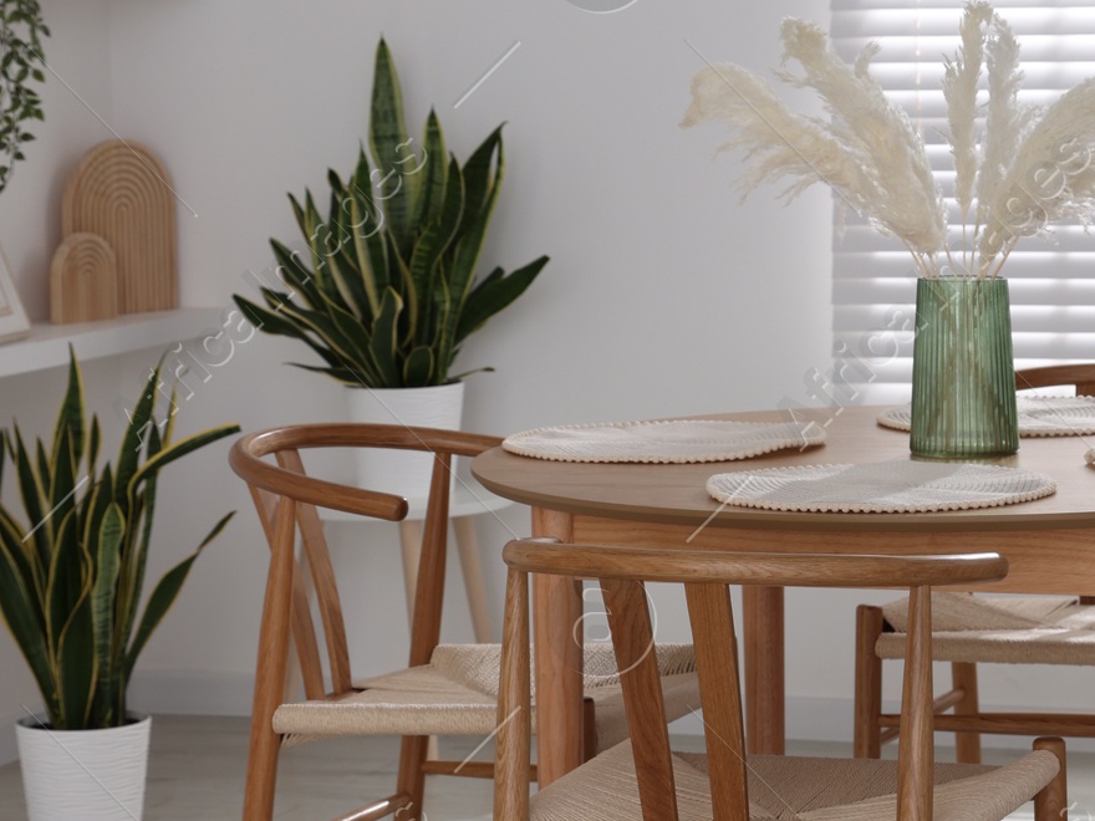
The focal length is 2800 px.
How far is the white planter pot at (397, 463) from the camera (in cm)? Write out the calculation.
Opposite edges: (410, 387), (410, 519)
Physical size ≈ 24.1 cm
Apparent size = 519 - 387 = 132 px
Depth = focal length · physical size / apparent size = 2800 · 24.1 / 132 = 511.2 cm
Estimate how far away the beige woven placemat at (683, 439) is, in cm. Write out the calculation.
Opposite edges: (504, 449), (824, 433)
Physical size ≈ 39.9 cm
Apparent size = √((824 - 504)² + (449 - 433)²) = 320 px
Depth = focal length · physical size / apparent size = 2800 · 39.9 / 320 = 349.1 cm
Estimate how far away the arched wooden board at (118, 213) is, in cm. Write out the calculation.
Opposite edges: (117, 138), (121, 313)
Physical size ≈ 34.1 cm
Apparent size = √((121 - 117)² + (313 - 138)²) = 175 px
Depth = focal length · physical size / apparent size = 2800 · 34.1 / 175 = 545.6 cm
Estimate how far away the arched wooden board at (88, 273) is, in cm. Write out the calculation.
Opposite edges: (83, 232), (83, 323)
Physical size ≈ 17.3 cm
Apparent size = 323 - 232 = 91 px
Depth = focal length · physical size / apparent size = 2800 · 17.3 / 91 = 532.3 cm
